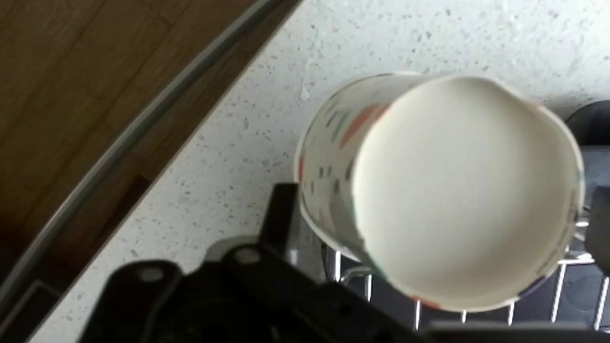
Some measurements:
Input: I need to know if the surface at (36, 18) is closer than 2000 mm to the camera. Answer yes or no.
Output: Yes.
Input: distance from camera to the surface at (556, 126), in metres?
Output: 0.131 m.
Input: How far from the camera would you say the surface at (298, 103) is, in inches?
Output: 12.7 in.
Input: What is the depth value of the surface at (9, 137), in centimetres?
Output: 128.1 cm.
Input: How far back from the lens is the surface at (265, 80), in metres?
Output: 0.318 m.
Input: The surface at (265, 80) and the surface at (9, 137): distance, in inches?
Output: 45.8 in.
